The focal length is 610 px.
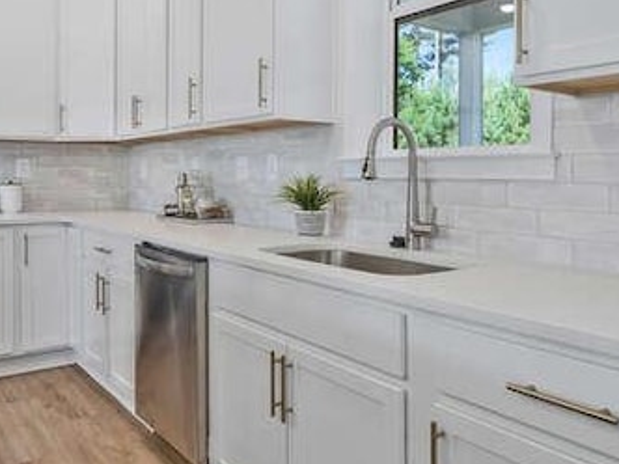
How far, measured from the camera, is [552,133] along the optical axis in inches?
69.2

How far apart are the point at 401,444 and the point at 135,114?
275 cm

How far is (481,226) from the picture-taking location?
6.46 feet

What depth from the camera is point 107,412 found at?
2.95 m

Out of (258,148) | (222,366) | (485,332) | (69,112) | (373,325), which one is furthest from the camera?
(69,112)

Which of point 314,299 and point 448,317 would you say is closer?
point 448,317

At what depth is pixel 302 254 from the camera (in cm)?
224

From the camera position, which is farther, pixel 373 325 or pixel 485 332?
pixel 373 325

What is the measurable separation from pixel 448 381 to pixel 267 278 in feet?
2.40

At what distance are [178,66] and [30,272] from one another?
1471mm

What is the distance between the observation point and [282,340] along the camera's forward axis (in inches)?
71.8

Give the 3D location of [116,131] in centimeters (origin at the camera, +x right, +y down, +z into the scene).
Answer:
(-124, -65, 385)

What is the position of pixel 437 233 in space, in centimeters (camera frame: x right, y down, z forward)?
(43, 0, 210)

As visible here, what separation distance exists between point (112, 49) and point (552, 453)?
3511 mm

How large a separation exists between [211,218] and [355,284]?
1.76 metres

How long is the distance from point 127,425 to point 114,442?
172 millimetres

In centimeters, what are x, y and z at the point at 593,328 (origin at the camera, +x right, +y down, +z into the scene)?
(47, 16, 105)

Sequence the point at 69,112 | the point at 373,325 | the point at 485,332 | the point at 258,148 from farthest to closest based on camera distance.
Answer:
the point at 69,112
the point at 258,148
the point at 373,325
the point at 485,332

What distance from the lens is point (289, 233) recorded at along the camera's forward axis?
2.70m

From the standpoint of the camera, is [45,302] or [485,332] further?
[45,302]

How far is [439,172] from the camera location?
2.10 metres

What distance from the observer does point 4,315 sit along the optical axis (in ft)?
11.1

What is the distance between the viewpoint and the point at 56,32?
3725 mm
